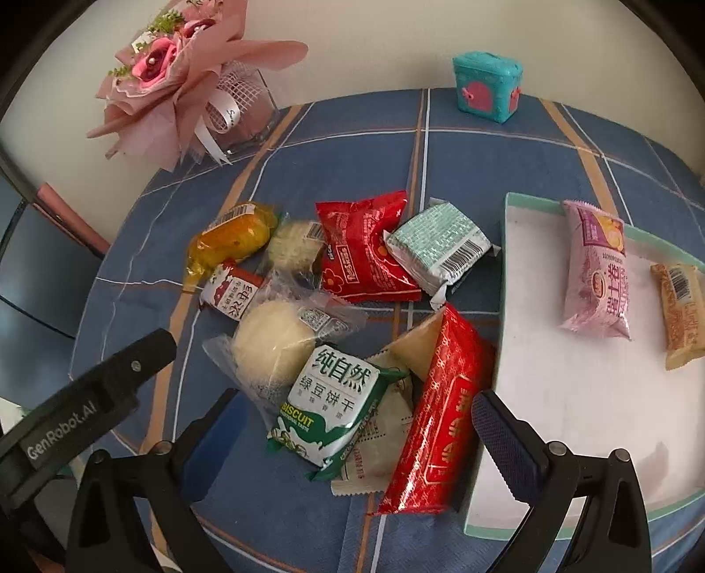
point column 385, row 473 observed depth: 0.135 meters.
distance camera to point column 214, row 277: 0.219 meters.
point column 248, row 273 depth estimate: 0.212 meters.
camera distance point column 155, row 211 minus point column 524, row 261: 0.200 meters.
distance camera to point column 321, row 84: 0.348 meters.
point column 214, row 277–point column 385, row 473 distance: 0.207 meters.
